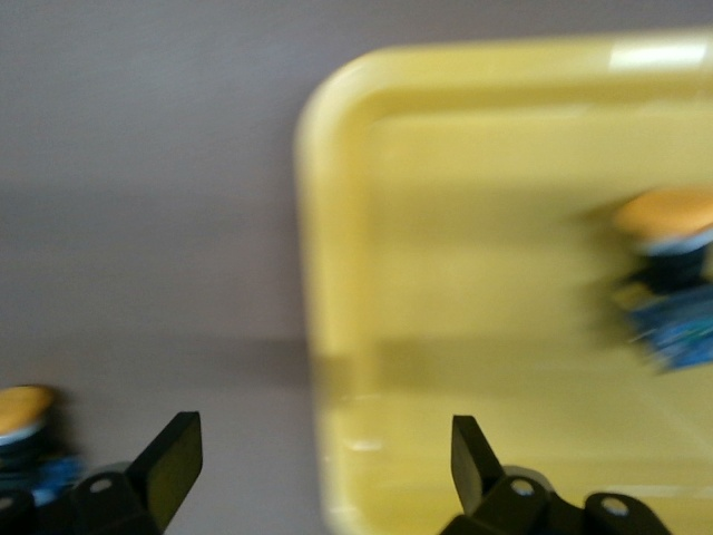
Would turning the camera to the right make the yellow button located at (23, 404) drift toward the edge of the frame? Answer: yes
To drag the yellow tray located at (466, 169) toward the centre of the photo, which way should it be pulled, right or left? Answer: left
